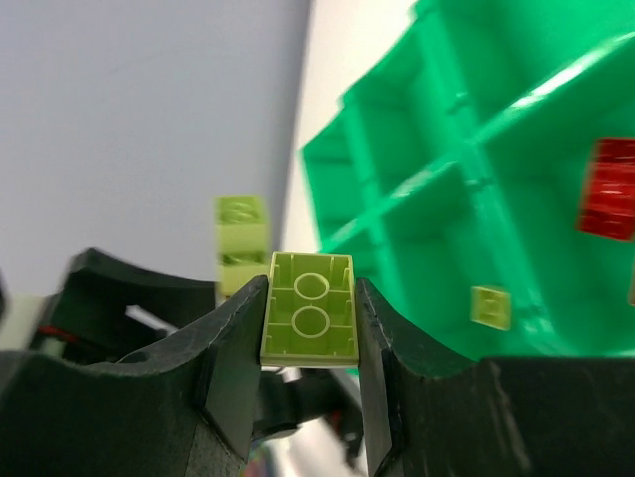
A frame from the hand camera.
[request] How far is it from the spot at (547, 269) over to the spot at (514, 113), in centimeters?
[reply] 10.1 centimeters
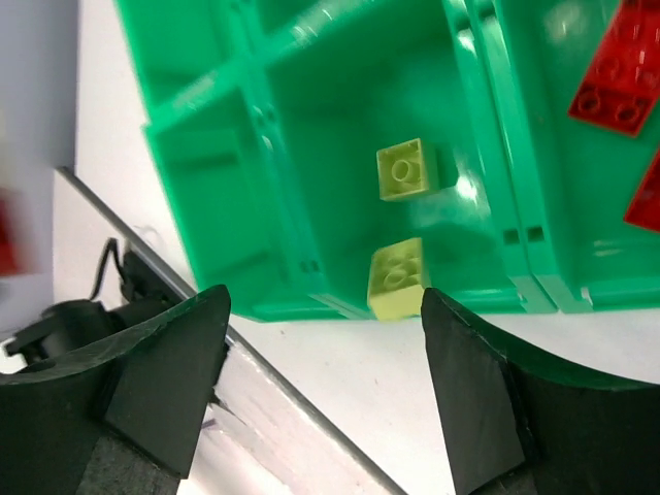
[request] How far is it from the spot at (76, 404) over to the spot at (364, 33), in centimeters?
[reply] 20.0 centimeters
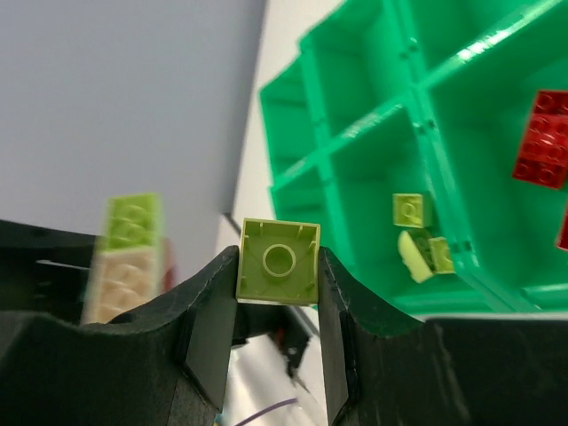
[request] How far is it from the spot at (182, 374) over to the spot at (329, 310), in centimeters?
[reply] 4.0 centimeters
